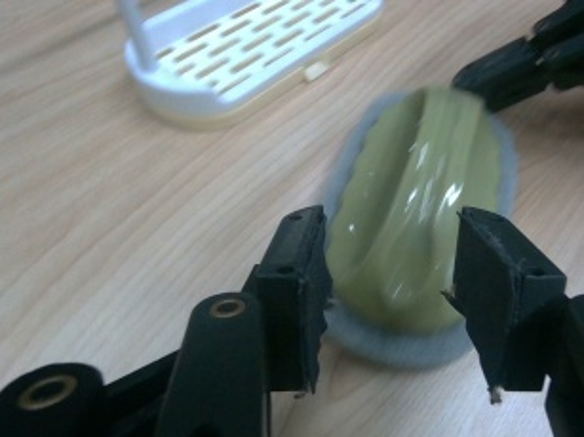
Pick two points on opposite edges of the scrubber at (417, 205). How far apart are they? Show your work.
Real size ≈ 11.3 cm
Endpoints: (372, 360), (451, 90)
Size in the image = √((451 − 372)² + (360 − 90)²) = 281 px
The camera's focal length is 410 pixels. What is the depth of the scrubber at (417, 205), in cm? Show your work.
Depth = focal length × real size / size in the image = 410 × 11.3 / 281 = 16.5 cm
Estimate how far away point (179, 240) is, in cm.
18.3
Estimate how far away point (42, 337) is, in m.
0.16
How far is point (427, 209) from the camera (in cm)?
14.2
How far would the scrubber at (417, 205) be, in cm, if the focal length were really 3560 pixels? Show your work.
Depth = focal length × real size / size in the image = 3560 × 11.3 / 281 = 143.2 cm
